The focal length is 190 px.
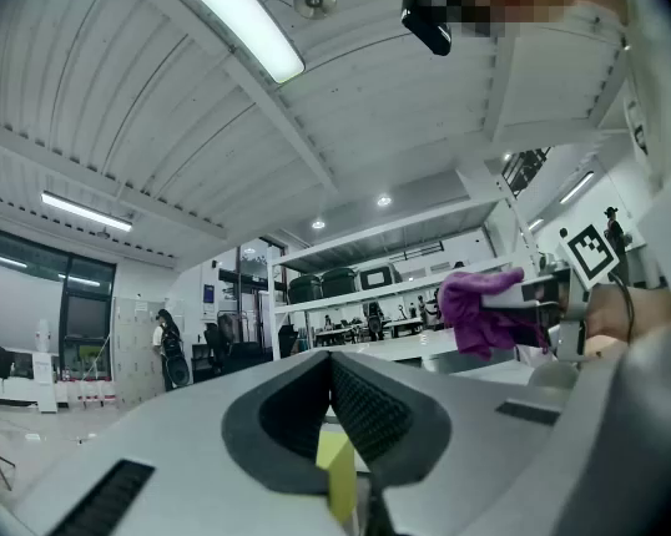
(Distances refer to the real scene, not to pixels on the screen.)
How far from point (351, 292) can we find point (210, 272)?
4437 mm

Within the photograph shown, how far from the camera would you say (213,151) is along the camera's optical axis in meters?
1.437

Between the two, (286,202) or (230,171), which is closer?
(230,171)

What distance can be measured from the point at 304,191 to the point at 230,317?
405.5 cm

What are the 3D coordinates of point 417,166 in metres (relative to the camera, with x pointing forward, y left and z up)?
(1.938, -0.960, 1.168)

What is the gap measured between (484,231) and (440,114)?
49.07 inches

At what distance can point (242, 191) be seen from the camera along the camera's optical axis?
2081 millimetres

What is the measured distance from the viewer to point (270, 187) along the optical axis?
2.132 m

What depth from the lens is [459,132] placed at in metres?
1.639

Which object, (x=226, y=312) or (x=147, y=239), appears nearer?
(x=147, y=239)

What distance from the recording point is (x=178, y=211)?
2020mm

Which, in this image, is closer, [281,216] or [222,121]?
[222,121]

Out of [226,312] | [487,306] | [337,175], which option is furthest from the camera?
[226,312]

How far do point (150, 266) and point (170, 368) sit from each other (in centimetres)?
221.4

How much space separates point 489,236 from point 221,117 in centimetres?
267.3

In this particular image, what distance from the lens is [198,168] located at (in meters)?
1.569

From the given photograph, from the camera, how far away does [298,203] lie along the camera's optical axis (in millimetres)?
2355

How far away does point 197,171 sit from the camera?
5.227ft

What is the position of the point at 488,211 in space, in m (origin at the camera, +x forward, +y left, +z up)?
(1.246, -1.221, 0.438)

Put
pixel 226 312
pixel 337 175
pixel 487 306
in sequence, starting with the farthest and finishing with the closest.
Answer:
pixel 226 312 → pixel 337 175 → pixel 487 306

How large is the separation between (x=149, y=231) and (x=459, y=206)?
4.117m

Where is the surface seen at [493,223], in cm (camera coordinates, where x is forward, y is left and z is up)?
(153.9, -155.7, 41.9)

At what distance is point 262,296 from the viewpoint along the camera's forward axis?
633.0 cm
